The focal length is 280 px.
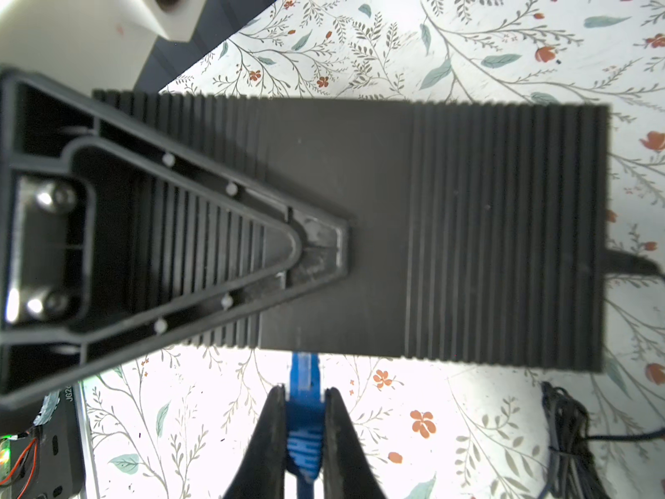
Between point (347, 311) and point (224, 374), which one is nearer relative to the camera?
point (347, 311)

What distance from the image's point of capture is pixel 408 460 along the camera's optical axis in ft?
0.655

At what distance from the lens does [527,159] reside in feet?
0.250

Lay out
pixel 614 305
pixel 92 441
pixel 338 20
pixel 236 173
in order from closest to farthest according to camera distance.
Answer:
pixel 236 173
pixel 614 305
pixel 92 441
pixel 338 20

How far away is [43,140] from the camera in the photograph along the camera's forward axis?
0.178 feet

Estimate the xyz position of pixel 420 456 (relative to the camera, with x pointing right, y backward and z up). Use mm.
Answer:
(58, -199, -131)

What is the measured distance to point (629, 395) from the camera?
19.1 cm

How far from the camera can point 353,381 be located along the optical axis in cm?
21.9

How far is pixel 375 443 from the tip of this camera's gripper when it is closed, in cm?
14.3

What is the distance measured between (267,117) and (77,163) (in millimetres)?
45

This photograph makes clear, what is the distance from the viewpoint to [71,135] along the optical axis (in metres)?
0.058

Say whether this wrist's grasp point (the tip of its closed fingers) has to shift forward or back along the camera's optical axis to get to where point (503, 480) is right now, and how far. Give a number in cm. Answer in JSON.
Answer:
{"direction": "forward", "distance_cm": 9.4}

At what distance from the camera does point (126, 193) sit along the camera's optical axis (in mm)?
68

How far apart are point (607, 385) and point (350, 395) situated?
0.528ft

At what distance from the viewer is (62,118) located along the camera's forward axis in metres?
0.057

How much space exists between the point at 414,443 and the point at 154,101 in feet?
0.764

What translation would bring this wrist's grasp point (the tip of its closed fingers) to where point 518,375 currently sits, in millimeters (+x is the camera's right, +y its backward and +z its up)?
(134, -108, -30)

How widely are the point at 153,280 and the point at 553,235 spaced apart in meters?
0.103

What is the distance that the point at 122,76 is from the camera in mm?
94

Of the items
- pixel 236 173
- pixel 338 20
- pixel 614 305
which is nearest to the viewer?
pixel 236 173

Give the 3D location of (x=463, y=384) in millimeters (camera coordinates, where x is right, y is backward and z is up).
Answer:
(90, -207, -88)

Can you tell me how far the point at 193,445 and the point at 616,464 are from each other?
0.940 ft

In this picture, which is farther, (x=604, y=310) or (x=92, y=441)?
(x=92, y=441)

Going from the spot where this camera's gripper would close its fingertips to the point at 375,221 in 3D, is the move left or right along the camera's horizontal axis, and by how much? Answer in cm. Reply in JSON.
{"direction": "right", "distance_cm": 2.1}

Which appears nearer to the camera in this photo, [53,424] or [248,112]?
[248,112]

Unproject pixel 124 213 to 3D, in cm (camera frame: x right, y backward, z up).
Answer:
(-5.5, -6.8, 0.9)

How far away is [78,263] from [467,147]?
100mm
